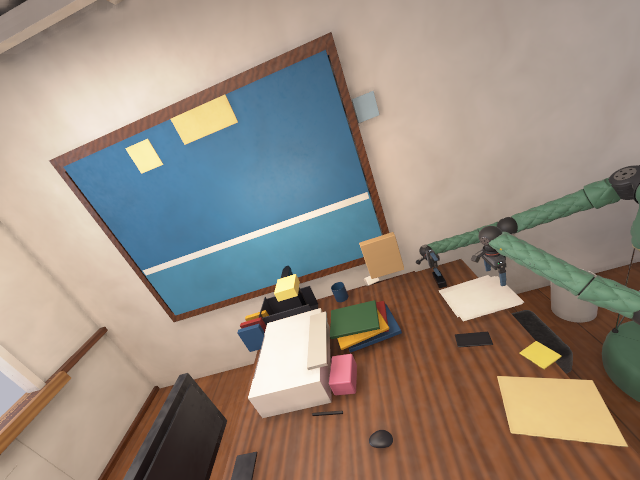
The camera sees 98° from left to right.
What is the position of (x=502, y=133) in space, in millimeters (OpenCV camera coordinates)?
(1222, -713, 1852)

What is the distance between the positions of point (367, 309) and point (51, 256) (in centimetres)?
262.2

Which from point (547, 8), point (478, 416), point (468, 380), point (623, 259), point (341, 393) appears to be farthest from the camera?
point (623, 259)

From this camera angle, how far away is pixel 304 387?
4.123ft

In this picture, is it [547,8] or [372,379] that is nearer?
[372,379]

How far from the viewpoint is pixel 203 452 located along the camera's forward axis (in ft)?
3.317

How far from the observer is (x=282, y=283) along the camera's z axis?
1.599m

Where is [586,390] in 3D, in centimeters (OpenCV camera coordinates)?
(95.2, 53.8, 98.8)

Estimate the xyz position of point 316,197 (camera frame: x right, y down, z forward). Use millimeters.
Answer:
(-25, -307, 1994)

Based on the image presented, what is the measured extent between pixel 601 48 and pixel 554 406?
203.2 cm

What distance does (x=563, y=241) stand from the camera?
219.1 cm

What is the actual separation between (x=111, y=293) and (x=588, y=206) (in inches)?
136.43

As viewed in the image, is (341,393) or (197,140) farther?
(197,140)

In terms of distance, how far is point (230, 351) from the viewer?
2.754 m

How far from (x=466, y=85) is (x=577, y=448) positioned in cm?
184.3

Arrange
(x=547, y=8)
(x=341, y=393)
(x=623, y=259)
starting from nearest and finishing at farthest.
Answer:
(x=341, y=393), (x=547, y=8), (x=623, y=259)

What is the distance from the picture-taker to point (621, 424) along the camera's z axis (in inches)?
57.58

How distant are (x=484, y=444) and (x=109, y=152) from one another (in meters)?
2.556

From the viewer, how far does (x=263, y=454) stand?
47.45 inches

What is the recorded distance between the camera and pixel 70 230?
7.214ft

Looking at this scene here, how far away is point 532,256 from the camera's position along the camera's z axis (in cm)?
102.4

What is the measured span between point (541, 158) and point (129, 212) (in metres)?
2.982

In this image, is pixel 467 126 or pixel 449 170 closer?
pixel 467 126
